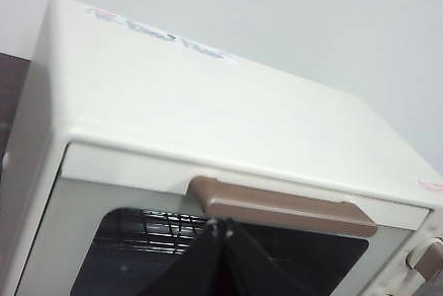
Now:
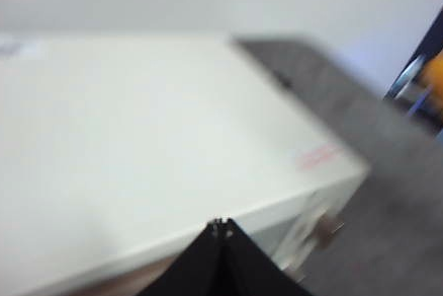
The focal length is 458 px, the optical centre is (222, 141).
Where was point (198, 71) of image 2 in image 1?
[342, 110]
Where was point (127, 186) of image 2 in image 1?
[293, 143]
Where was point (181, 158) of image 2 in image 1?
[330, 146]
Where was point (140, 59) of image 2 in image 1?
[299, 89]
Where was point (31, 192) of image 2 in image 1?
[233, 120]
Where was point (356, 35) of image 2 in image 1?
out of view
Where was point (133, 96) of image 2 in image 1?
[295, 104]
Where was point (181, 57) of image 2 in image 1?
[329, 99]
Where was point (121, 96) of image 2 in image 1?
[287, 102]
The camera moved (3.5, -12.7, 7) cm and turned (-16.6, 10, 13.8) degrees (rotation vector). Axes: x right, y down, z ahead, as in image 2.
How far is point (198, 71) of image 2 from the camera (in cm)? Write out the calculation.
Same point in image 1: (342, 110)
Lens distortion: small
Without the rotation = (342, 110) rotated by (16.6, -10, -13.8) degrees = (238, -46)
Disparity in y = -46 − 71 = -117 px
Pixels from centre = -46 − 141 = -187 px
Depth = (focal length × move down − pixels from centre × move ahead) ÷ disparity = (458 × (-12.7) − (-187) × 7) ÷ (-117) = (-5816.6 − (-1309)) ÷ (-117) = -4507.6 ÷ (-117) = 38.5 cm
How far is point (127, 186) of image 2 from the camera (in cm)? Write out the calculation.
Same point in image 1: (293, 143)
Lens distortion: small
Without the rotation = (293, 143) rotated by (16.6, -10, -13.8) degrees = (196, 0)
Disparity in y = 0 − 186 = -186 px
Pixels from centre = 0 − 141 = -141 px
Depth = (focal length × move down − pixels from centre × move ahead) ÷ disparity = (458 × (-12.7) − (-141) × 7) ÷ (-186) = (-5816.6 − (-987)) ÷ (-186) = -4829.6 ÷ (-186) = 26.0 cm
